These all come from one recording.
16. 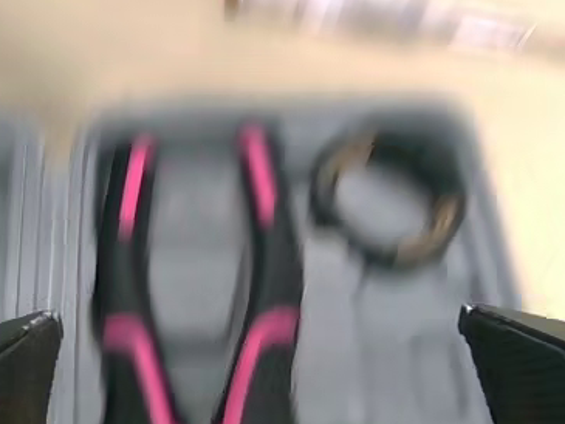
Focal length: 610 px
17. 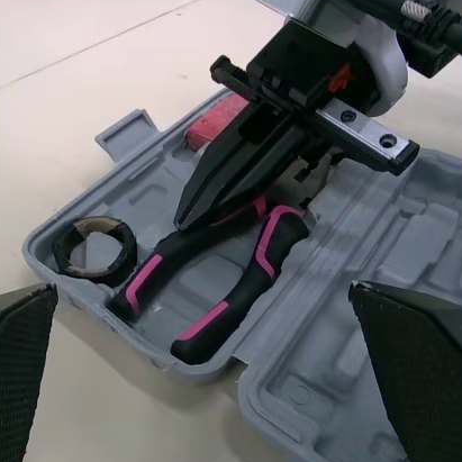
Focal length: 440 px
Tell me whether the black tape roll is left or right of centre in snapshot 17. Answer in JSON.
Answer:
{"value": "left"}
